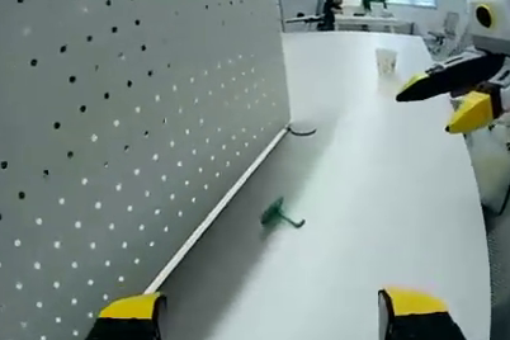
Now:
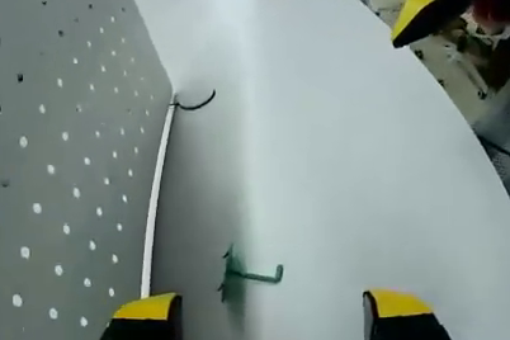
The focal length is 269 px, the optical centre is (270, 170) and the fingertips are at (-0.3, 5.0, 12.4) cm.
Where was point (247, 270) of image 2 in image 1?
[285, 214]
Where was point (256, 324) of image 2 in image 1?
[276, 243]
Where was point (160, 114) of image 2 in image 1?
[274, 130]
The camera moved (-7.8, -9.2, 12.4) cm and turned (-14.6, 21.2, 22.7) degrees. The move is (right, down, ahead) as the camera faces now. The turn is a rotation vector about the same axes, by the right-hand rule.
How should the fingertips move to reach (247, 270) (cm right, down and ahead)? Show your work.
Same point in image 1: (285, 214)
Lens distortion: small
With the camera's turn undone = (285, 214) rotated by (14.6, -21.2, -22.7) degrees = (188, 157)
Parallax in y = 157 − 270 = -113 px
Pixels from centre = 157 − 170 = -13 px
Depth = (focal length × move down − pixels from centre × move ahead) ÷ parallax = (269 × (-9.2) − (-13) × 12.4) ÷ (-113) = (-2474.8 − (-161.2)) ÷ (-113) = -2313.6 ÷ (-113) = 20.5 cm
Right of the camera ≈ -1.8 cm
Down from the camera ≈ 8.0 cm
Offset = (right, down, depth) − fingertips = (-1.8, 8.0, 20.5) − (-0.3, 5.0, 12.4) = (-1.5, 3.0, 8.1) cm
Between the fingers? no
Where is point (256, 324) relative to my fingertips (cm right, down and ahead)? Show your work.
Same point in image 1: (276, 243)
Lens distortion: too large to triangulate
Depth by eye ≈ 17.4 cm
Right of the camera ≈ -1.0 cm
Down from the camera ≈ 11.2 cm
Offset = (right, down, depth) − fingertips = (-1.0, 11.2, 17.4) − (-0.3, 5.0, 12.4) = (-0.7, 6.2, 5.0) cm
Between the fingers? no
